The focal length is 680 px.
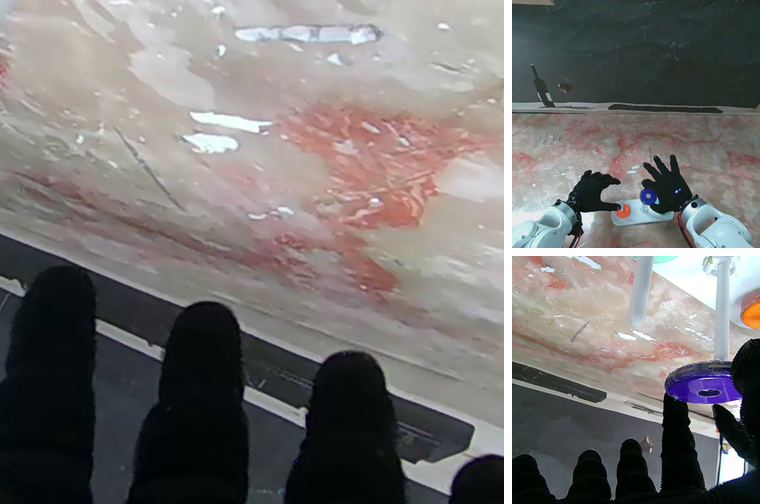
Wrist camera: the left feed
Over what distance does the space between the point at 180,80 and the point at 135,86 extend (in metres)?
0.03

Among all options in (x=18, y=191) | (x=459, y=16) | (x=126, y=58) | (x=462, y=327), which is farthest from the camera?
(x=18, y=191)

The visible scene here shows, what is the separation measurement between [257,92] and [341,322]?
0.949 feet

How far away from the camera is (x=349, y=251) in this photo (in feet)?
1.30

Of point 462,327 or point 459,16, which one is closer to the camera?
point 459,16

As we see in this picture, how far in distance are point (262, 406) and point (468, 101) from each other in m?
0.43

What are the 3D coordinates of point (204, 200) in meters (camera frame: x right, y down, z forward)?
(-0.029, -0.031, 0.404)

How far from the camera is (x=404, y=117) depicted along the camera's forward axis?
25.7cm

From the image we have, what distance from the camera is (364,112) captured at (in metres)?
0.26

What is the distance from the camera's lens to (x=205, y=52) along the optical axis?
0.857 ft

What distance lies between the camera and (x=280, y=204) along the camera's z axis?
37.2 cm

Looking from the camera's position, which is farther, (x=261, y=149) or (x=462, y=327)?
(x=462, y=327)

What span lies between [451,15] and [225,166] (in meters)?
0.17

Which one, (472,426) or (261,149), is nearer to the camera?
(261,149)

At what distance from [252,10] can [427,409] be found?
41.4 centimetres

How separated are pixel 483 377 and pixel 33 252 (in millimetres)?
447

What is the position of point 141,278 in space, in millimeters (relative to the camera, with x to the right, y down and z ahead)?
(-109, 25, 651)

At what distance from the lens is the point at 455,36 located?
0.685ft

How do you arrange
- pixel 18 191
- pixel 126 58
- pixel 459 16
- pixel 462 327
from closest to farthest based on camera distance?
pixel 459 16 → pixel 126 58 → pixel 462 327 → pixel 18 191

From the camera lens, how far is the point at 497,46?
8.14 inches

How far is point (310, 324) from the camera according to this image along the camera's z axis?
1.885ft

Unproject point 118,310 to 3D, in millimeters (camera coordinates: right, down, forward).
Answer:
(-135, 59, 670)

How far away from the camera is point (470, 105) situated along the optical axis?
0.778ft
